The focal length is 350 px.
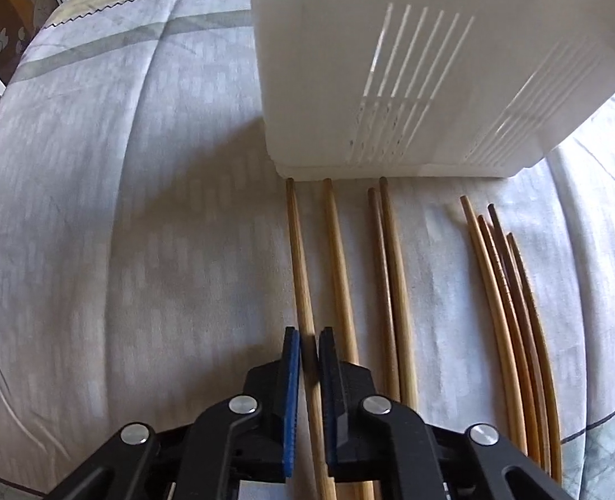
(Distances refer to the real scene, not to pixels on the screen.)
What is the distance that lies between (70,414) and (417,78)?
0.621 feet

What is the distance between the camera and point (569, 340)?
137 mm

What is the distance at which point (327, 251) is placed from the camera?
144 mm

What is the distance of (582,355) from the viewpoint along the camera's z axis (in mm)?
134

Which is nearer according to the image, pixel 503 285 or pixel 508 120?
pixel 508 120

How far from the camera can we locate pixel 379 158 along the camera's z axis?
135mm

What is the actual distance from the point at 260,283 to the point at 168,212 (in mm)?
54

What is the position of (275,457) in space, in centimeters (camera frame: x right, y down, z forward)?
(-0.7, 4.5, 6.4)

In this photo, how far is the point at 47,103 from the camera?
167 mm

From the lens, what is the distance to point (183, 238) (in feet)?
0.471

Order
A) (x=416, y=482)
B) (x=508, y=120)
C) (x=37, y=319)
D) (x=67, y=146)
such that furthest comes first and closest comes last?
(x=67, y=146), (x=37, y=319), (x=508, y=120), (x=416, y=482)

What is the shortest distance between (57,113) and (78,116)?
0.022 meters

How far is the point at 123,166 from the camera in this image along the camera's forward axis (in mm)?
153

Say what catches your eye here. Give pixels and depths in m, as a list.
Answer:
- white utensil holder (422, 27): 0.069 m
- tablecloth (98, 178): 0.151 m

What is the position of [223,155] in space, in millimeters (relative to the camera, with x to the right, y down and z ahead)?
(-40, -45, 156)

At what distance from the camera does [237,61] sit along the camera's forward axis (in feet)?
0.580

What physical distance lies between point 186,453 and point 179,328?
78 millimetres

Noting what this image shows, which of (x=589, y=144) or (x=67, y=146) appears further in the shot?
(x=589, y=144)
